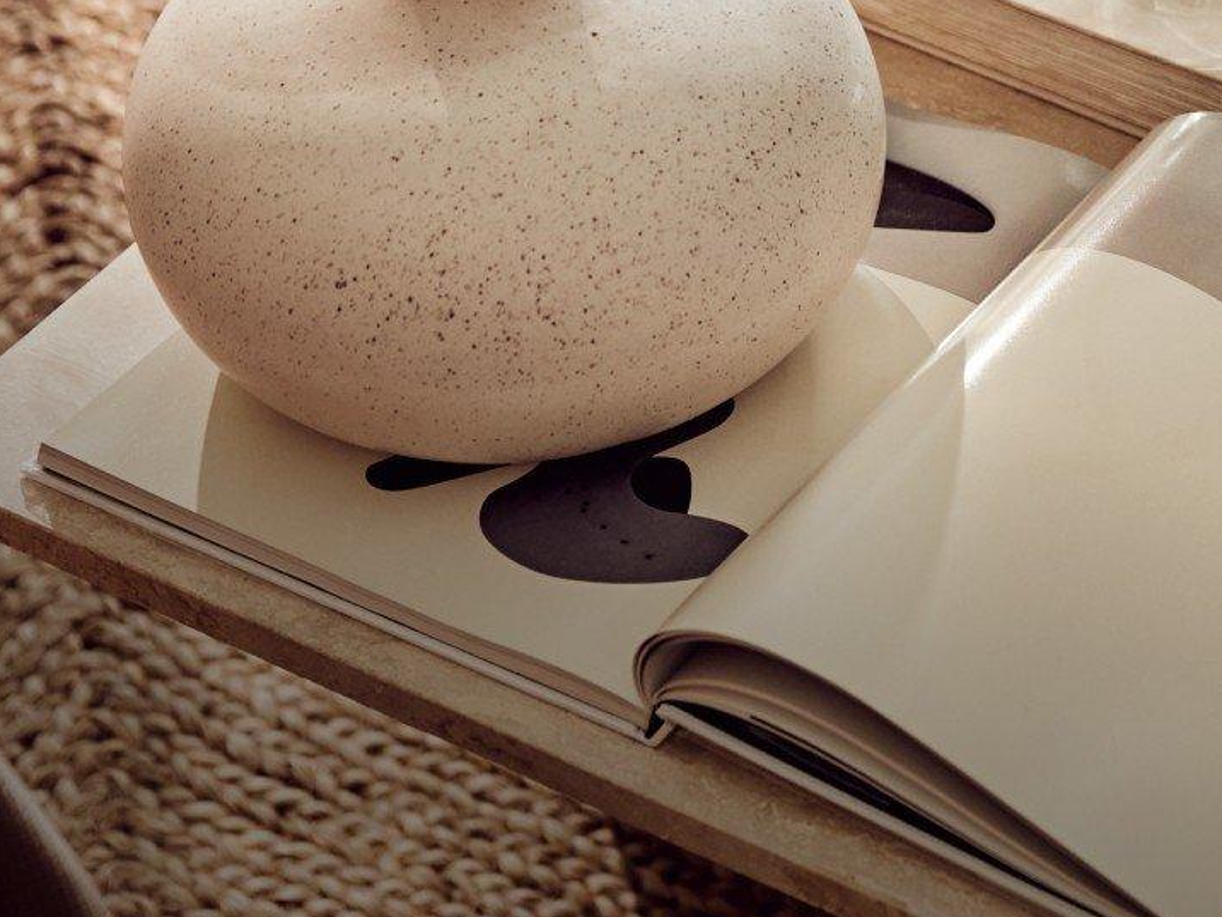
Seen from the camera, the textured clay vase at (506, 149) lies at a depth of 4.7 feet.
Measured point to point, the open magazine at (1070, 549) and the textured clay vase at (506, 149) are 0.7 feet apart.
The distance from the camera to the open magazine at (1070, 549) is 4.7 feet.
